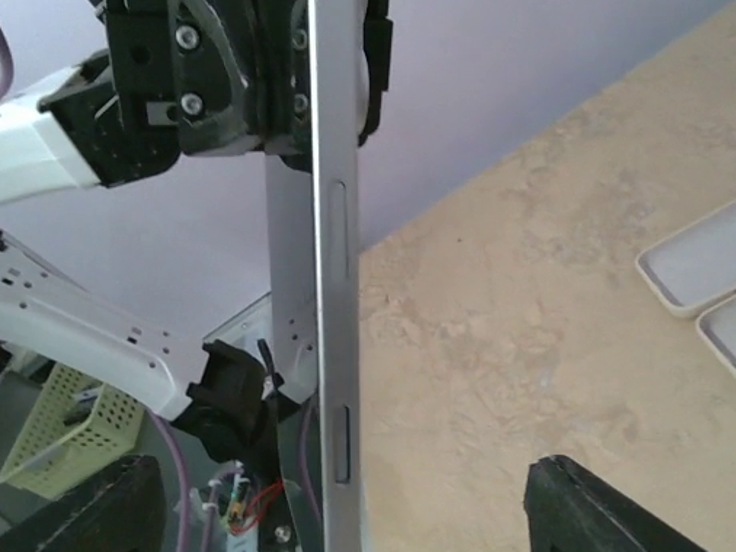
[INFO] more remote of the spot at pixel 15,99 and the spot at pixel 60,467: The spot at pixel 60,467.
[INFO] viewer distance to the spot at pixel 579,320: 18.8 in.
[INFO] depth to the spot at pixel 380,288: 26.9 in.
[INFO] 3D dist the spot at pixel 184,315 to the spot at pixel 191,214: 7.2 in.
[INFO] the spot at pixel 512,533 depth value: 15.5 in.
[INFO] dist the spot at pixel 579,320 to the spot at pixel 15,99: 17.1 in.
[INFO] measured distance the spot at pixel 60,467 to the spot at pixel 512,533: 26.5 in.
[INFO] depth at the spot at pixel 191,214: 29.9 in.
